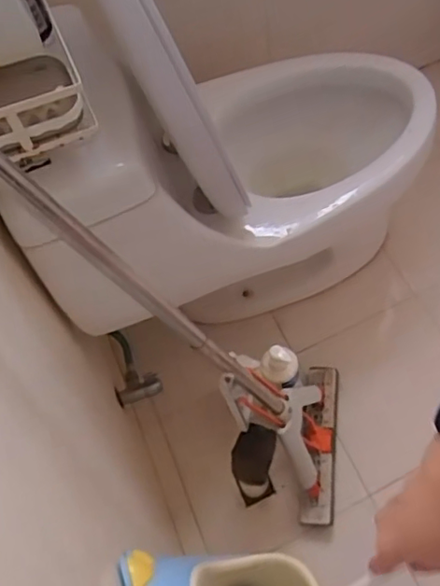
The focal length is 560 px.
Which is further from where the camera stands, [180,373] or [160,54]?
[180,373]

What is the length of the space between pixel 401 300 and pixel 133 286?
2.476ft

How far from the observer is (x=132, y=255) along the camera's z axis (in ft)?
2.446

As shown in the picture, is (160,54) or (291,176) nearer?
(160,54)

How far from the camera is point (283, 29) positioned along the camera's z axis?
1.255 metres

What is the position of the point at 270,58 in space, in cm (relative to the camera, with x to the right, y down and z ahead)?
(12.9, -59.4, 132.8)

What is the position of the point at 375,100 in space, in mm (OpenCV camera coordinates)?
(294, -368, 992)

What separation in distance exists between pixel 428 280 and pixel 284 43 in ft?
2.195

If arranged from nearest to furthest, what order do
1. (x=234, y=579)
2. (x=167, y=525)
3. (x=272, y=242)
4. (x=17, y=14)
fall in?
(x=17, y=14)
(x=234, y=579)
(x=272, y=242)
(x=167, y=525)

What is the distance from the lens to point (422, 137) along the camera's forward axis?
2.912 ft

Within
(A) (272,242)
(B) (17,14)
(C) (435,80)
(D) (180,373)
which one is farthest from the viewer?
(C) (435,80)

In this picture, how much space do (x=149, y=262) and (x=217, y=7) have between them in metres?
0.667

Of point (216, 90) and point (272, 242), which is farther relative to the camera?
point (216, 90)

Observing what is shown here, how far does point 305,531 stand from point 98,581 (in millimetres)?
539

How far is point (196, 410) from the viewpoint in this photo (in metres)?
1.094

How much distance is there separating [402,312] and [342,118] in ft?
1.415

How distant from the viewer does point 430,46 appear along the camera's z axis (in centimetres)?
139.4

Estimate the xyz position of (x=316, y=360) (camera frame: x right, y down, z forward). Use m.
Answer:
(0.204, 0.130, 1.163)

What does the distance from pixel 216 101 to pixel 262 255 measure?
0.323m

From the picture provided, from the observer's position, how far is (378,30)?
1346mm

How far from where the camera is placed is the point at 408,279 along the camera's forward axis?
3.842ft

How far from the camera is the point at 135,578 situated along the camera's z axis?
1.916ft

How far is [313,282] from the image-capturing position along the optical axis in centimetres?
118.3
